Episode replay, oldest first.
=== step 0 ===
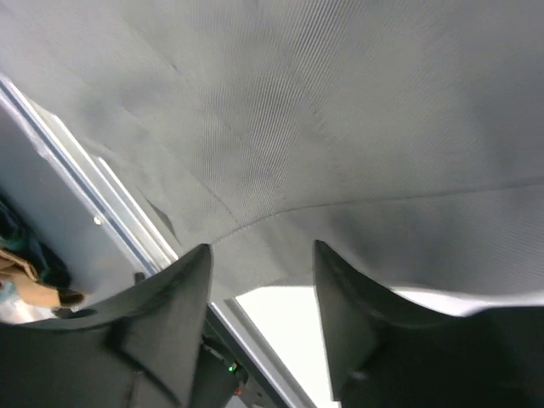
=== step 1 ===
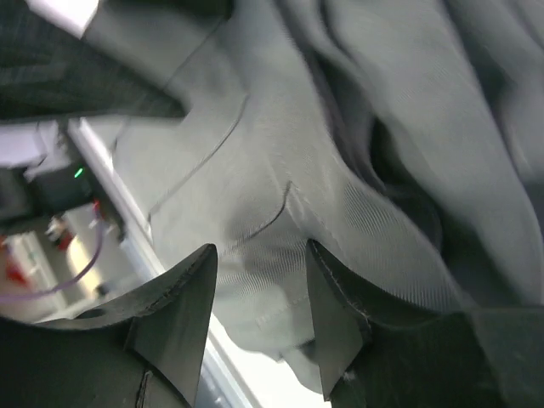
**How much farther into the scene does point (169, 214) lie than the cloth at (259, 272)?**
2.9 cm.

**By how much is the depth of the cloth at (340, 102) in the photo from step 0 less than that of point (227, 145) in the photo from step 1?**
3.8 cm.

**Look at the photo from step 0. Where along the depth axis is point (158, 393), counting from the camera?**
7.9 cm.

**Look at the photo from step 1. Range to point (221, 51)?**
14.2 cm.

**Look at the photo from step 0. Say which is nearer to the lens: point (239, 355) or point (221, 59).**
Point (221, 59).

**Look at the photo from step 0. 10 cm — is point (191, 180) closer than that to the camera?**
No.

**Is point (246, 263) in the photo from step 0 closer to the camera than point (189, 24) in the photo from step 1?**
No.

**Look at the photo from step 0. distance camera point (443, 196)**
11.5 cm.

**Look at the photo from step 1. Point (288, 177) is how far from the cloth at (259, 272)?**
5.5 cm.

